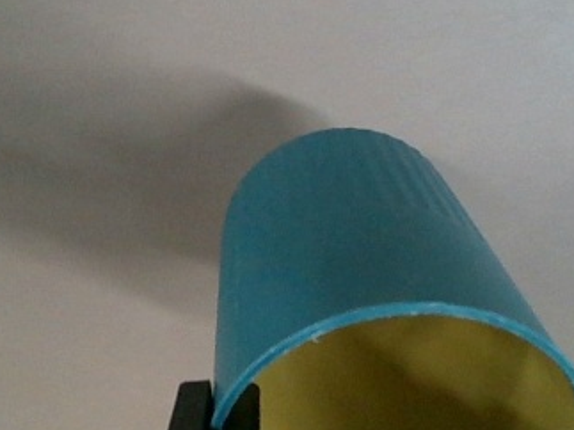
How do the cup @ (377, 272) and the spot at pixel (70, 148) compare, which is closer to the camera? The cup @ (377, 272)
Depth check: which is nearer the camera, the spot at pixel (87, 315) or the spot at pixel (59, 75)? The spot at pixel (59, 75)
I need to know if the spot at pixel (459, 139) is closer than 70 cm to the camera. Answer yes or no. Yes
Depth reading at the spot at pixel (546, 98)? ~28.7 cm
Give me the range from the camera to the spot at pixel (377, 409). ~20.5 cm
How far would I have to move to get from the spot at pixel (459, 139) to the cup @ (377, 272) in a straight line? ~17.5 cm
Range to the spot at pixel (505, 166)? ~29.8 cm
